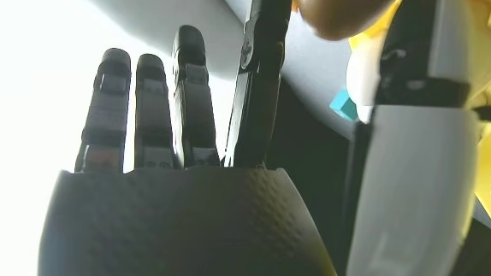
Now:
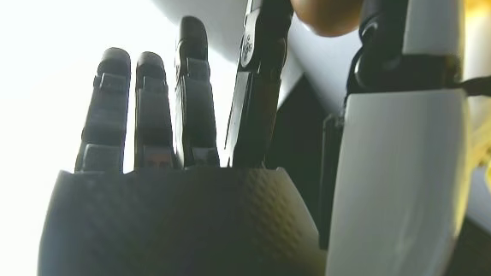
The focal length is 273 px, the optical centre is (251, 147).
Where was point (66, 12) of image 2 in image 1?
[16, 31]
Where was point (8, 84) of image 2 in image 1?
out of view
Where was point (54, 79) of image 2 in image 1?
[12, 101]
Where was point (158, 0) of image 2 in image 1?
[115, 12]
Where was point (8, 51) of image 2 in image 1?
out of view
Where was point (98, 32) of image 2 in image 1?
[54, 49]
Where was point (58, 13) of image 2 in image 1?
[8, 33]
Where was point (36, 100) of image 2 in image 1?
out of view
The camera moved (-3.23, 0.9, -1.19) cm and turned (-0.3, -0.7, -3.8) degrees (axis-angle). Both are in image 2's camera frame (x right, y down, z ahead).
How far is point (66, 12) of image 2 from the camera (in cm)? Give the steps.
Match in image 1: (16, 31)
Lens distortion: too large to triangulate
Depth ≈ 28.5 cm
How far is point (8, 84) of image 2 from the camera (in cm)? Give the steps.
Match in image 1: out of view, so can't triangulate
Depth ≈ 29.5 cm
